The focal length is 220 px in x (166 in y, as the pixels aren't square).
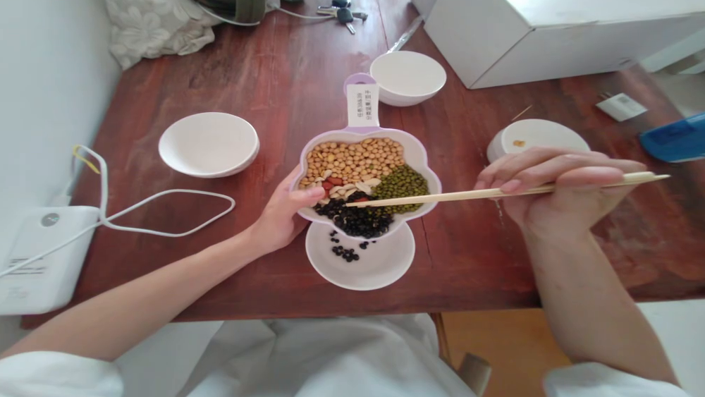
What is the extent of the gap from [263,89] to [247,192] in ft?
0.786

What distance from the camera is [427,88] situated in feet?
1.062

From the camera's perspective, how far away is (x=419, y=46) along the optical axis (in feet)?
1.348

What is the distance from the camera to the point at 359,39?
0.397 metres

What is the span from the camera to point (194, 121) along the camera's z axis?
0.241 meters

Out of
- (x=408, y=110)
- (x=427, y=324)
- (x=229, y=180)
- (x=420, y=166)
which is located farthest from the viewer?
(x=427, y=324)

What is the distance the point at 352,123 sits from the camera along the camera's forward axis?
0.198 metres

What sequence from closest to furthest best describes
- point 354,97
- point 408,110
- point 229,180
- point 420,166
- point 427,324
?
point 354,97 → point 420,166 → point 229,180 → point 408,110 → point 427,324

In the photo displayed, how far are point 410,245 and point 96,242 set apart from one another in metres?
0.395

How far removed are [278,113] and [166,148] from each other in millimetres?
177

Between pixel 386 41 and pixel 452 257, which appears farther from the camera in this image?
pixel 386 41

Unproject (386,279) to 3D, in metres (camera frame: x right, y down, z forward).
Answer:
(0.034, 0.111, 0.257)

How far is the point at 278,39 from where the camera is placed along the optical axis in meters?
0.369

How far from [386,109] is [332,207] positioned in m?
0.263

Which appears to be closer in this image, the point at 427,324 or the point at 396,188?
the point at 396,188

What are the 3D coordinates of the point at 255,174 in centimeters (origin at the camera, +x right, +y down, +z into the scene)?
(-14.2, -4.6, 30.9)

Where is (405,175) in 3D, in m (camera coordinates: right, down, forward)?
(0.054, -0.033, 0.239)

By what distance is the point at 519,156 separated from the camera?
7.54 inches

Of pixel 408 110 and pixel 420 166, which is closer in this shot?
pixel 420 166

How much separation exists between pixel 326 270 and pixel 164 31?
0.543 meters

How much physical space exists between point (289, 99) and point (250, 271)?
13.69 inches

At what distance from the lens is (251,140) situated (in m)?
0.257

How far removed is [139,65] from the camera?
1.033 ft
